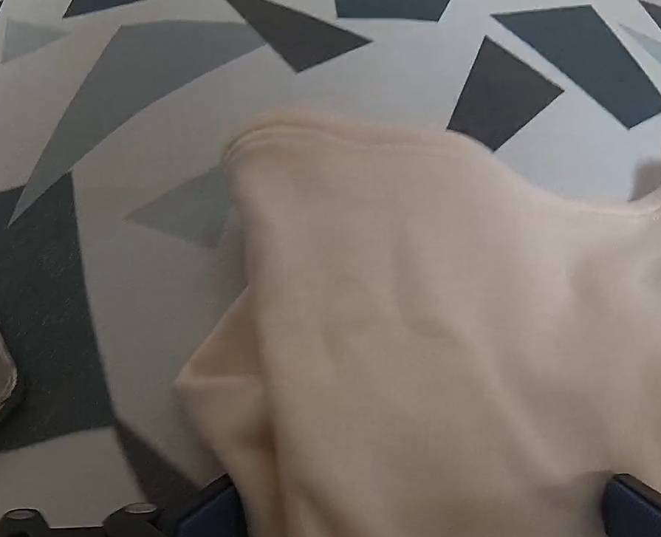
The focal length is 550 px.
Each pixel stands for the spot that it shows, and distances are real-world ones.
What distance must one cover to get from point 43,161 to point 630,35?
386mm

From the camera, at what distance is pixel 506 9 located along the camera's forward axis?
1.089 ft

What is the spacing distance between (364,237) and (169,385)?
78 millimetres

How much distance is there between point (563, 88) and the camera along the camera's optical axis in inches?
11.09

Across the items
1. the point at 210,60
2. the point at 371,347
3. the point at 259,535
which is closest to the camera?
the point at 259,535

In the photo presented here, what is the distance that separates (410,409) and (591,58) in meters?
0.281

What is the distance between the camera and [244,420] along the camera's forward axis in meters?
0.143

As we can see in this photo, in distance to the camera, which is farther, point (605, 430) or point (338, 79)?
point (338, 79)

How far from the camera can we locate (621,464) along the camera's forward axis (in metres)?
0.130

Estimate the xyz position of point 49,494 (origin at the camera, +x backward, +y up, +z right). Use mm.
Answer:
(-151, -67, -95)

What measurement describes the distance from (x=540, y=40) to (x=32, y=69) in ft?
1.029

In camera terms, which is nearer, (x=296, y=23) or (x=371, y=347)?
(x=371, y=347)

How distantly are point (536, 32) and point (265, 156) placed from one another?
233 millimetres

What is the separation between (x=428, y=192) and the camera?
18.0 centimetres

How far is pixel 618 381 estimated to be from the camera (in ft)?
0.470

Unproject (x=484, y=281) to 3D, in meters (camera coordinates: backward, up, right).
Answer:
(-0.165, -0.004, 0.047)

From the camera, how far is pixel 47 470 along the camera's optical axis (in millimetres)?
156

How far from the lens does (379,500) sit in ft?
0.411

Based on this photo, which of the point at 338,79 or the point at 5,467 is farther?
the point at 338,79

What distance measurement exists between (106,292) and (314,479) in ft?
0.366

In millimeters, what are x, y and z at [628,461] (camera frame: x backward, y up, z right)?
(-130, -53, 82)

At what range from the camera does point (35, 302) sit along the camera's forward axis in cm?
19.4

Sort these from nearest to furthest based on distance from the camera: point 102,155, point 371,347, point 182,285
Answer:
point 371,347
point 182,285
point 102,155
